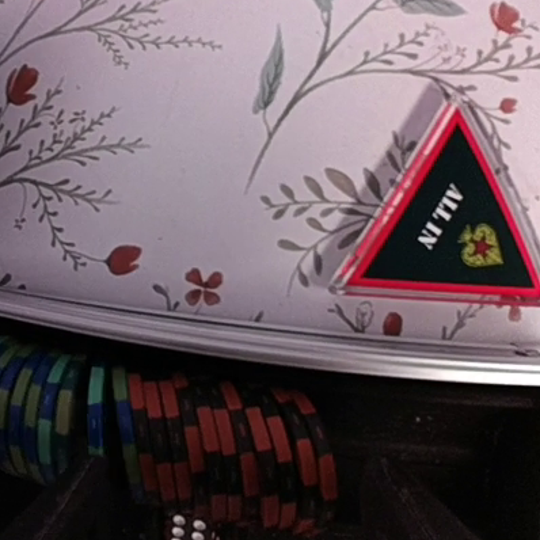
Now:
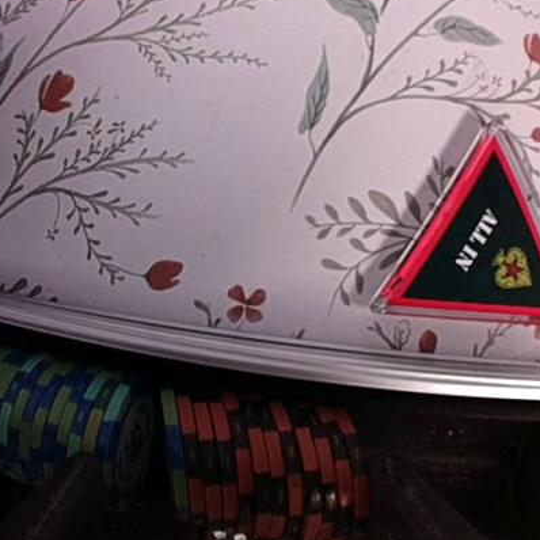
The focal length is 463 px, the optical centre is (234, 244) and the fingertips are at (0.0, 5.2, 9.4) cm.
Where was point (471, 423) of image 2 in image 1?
[440, 409]
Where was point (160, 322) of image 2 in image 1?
[122, 306]
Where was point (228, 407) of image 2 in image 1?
[177, 385]
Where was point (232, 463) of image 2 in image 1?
[182, 440]
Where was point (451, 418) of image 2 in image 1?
[418, 403]
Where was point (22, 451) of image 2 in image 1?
out of view
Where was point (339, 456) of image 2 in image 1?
[300, 436]
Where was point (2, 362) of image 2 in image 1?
out of view
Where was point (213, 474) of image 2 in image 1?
[163, 451]
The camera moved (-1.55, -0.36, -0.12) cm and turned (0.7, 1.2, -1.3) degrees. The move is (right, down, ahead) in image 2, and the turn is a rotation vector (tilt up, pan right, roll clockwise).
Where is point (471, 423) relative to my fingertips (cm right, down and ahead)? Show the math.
Same point in image 1: (440, 409)
Lens distortion: too large to triangulate
Estimated depth ≈ 11.5 cm
Right of the camera ≈ 6.8 cm
Down from the camera ≈ 5.2 cm
From the fingertips = (right, down, depth) - fingertips = (6.8, 5.2, 11.5) - (0.0, 5.2, 9.4) = (6.8, 0.0, 2.1) cm
Is that point where the fingertips would close? no
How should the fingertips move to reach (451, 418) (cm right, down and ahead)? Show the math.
Same point in image 1: (418, 403)
Lens distortion: too large to triangulate
Estimated depth ≈ 11.6 cm
Right of the camera ≈ 6.2 cm
Down from the camera ≈ 5.0 cm
From the fingertips = (right, down, depth) - fingertips = (6.2, 5.0, 11.6) - (0.0, 5.2, 9.4) = (6.2, -0.2, 2.2) cm
Is that point where the fingertips would close? no
